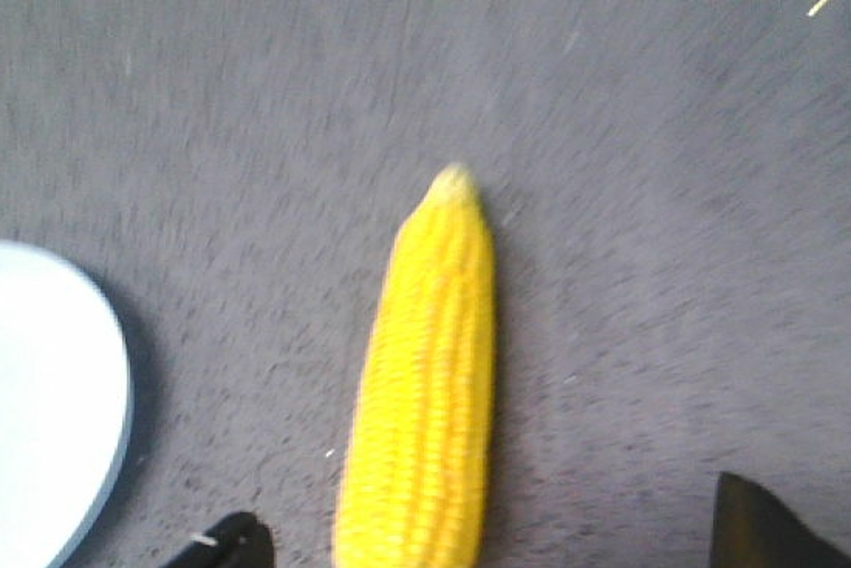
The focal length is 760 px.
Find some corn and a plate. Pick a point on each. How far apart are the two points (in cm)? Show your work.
Corn: pixel (406, 530), depth ≈ 24.9 cm
Plate: pixel (62, 395), depth ≈ 33.4 cm
Offset in the image plane ≈ 16.3 cm
Depth offset = 33.4 − 24.9 = 8.5 cm
Straight-line distance = √(offset in the image plane² + depth offset²) = √(16.3² + 8.5²) = 18.4 cm
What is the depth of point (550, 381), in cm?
31.9
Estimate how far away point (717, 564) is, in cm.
11.7
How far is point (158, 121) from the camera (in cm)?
41.0
